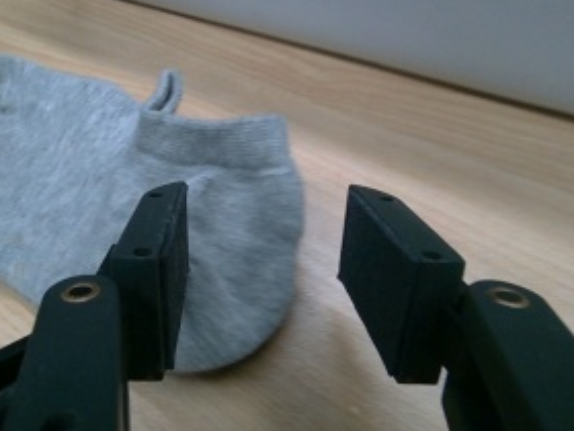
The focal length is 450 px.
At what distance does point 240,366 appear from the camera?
11.0 centimetres

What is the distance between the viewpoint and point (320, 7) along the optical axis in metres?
0.163

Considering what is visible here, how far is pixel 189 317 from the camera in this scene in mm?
101

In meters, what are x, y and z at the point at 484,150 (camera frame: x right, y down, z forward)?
(0.063, -0.021, 0.152)

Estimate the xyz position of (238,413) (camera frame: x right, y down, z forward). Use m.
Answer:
(-0.012, 0.048, 0.108)

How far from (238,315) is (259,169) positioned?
1.39 inches

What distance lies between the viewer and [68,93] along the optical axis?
6.46 inches

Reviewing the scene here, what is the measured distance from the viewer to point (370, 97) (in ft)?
0.551

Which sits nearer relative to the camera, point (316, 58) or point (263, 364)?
point (263, 364)

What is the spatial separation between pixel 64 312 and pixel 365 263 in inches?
2.24

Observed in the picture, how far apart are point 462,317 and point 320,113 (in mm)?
107

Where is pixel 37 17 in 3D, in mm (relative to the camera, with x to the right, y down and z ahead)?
(-127, -102, 211)

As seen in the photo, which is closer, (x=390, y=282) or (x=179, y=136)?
(x=390, y=282)

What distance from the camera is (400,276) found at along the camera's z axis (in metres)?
0.077

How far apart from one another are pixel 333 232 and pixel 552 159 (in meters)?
0.074

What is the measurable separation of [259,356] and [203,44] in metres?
0.139

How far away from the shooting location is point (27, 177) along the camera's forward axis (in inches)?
5.73

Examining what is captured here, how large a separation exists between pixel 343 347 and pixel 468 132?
86 millimetres

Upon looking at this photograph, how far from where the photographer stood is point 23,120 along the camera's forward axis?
160mm

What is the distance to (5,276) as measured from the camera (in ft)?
0.398

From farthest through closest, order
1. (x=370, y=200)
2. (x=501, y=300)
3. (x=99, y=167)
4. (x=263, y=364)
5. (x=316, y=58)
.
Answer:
(x=316, y=58)
(x=99, y=167)
(x=263, y=364)
(x=370, y=200)
(x=501, y=300)

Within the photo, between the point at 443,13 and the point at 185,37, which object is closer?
the point at 443,13

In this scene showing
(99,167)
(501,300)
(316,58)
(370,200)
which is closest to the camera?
(501,300)
